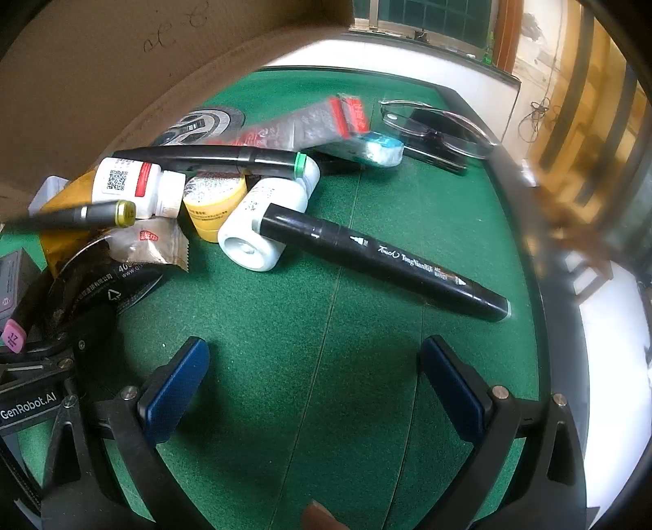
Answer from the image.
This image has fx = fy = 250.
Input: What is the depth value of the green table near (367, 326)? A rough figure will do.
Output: 0.13 m
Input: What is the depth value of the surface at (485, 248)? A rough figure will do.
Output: 0.15 m
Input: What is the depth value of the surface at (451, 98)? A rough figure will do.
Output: 0.38 m
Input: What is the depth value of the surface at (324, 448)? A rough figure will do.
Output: 0.09 m
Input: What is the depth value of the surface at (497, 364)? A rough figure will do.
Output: 0.11 m
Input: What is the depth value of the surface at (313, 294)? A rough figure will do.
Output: 0.14 m
